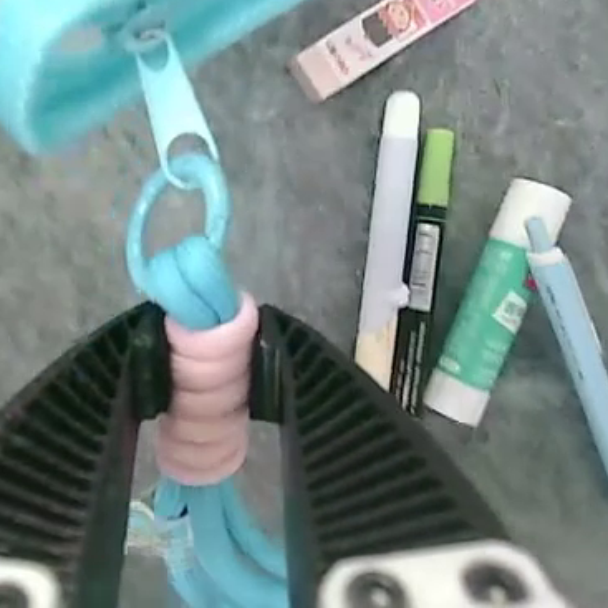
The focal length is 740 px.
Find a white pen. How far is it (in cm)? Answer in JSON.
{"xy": [388, 236], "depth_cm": 24.3}
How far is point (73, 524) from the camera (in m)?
0.083
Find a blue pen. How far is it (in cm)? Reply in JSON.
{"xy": [593, 393], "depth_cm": 25.0}
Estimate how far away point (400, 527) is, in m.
0.082
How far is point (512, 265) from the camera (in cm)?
24.2
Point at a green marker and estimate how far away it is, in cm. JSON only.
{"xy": [428, 244], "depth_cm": 24.7}
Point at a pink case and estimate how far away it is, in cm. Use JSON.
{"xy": [383, 50], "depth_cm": 23.2}
